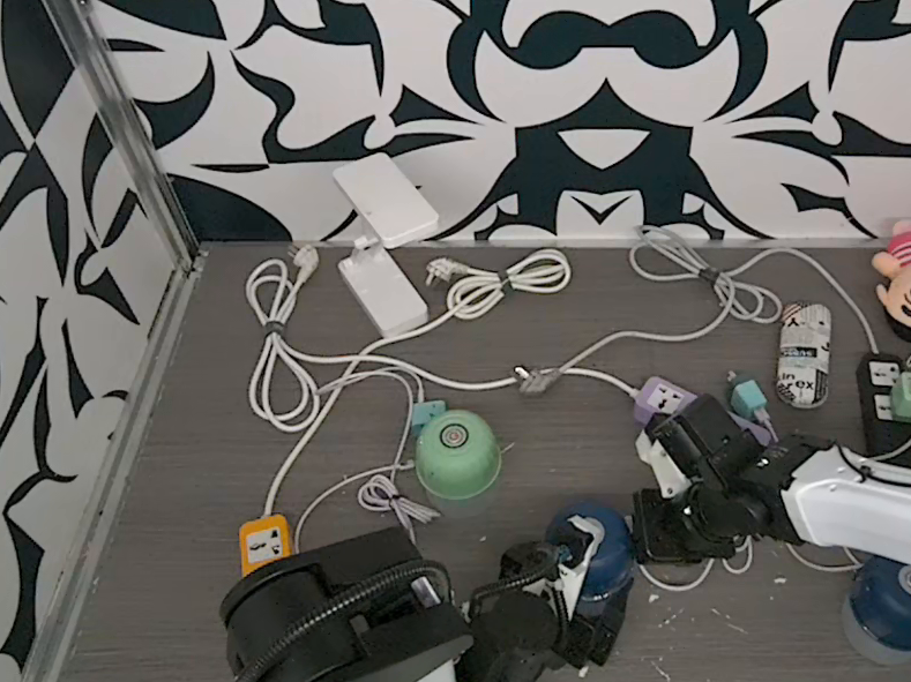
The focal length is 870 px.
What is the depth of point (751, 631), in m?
0.888
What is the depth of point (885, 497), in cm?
58.7
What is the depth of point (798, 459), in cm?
66.1
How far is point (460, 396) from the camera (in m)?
1.062
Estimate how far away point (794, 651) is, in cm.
87.6
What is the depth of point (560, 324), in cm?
114.0
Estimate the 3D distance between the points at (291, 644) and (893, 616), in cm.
56.5
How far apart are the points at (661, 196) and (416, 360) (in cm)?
40.6
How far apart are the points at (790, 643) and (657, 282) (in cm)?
49.7
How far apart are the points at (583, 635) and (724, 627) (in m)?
0.171
